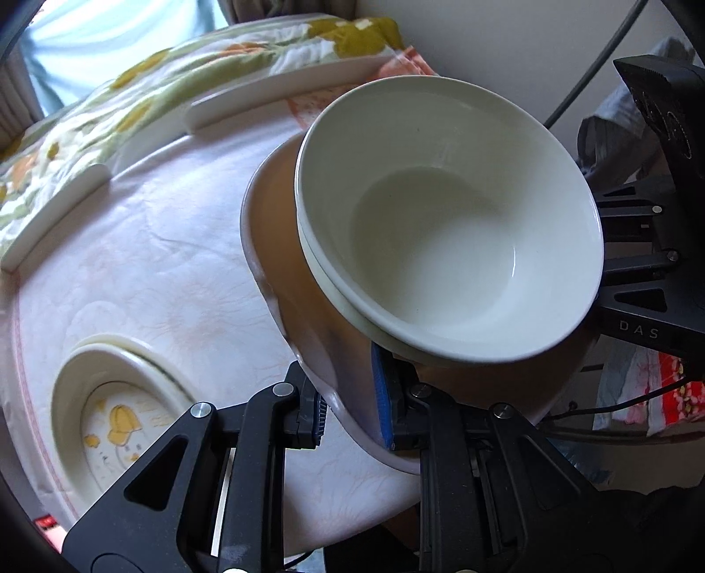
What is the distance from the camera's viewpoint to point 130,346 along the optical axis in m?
0.153

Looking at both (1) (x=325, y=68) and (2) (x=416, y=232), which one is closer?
(2) (x=416, y=232)

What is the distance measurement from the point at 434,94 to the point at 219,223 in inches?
7.27

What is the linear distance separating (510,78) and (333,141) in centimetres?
74.6

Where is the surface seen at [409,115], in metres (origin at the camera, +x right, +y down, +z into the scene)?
(0.027, -0.075, 0.115)

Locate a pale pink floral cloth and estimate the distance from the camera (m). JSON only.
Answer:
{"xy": [131, 264], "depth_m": 0.182}

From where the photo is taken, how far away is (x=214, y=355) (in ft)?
0.554

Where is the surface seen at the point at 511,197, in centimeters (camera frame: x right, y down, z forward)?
(8.1, -3.7, 11.8)

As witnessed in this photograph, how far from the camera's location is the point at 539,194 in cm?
10.4

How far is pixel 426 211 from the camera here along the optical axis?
128mm

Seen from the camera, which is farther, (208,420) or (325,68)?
(325,68)

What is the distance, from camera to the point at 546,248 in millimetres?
101

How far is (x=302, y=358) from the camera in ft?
0.280

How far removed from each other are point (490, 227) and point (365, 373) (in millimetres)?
92

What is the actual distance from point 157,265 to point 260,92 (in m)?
0.207

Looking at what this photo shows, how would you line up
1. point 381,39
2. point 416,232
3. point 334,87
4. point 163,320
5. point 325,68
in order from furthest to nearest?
point 381,39, point 334,87, point 325,68, point 163,320, point 416,232

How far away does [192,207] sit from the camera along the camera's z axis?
0.207 meters

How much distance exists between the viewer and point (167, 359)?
0.162 metres
